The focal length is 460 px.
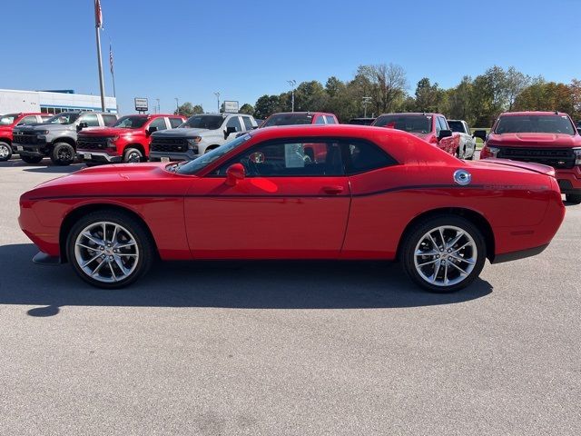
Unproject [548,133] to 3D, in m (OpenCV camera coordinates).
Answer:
(5.51, -1.79, 9.75)

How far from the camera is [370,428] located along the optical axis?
2.46m

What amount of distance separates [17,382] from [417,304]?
123 inches

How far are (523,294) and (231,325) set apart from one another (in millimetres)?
2800

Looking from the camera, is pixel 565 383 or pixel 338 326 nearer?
pixel 565 383

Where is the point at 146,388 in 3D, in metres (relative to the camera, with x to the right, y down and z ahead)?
(-0.88, 1.05, 2.81)

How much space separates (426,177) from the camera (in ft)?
13.8

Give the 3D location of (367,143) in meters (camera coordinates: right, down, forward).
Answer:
(0.72, -0.71, 4.30)

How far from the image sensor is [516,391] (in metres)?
2.80

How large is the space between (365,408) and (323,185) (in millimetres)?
2068

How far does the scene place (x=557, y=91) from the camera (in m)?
59.2

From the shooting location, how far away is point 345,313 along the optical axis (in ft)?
12.8

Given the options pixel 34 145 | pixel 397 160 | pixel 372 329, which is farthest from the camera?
pixel 34 145

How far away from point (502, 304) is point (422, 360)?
1.41 m

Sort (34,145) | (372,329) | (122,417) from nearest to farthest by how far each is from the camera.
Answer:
1. (122,417)
2. (372,329)
3. (34,145)

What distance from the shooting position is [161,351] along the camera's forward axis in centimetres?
325

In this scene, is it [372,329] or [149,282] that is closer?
[372,329]

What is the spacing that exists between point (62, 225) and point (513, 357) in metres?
3.99

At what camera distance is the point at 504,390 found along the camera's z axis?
9.28ft

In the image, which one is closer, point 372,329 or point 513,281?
point 372,329

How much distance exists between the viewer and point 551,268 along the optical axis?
516 cm

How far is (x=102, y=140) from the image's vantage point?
13.5 m

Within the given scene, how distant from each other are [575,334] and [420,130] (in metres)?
7.75
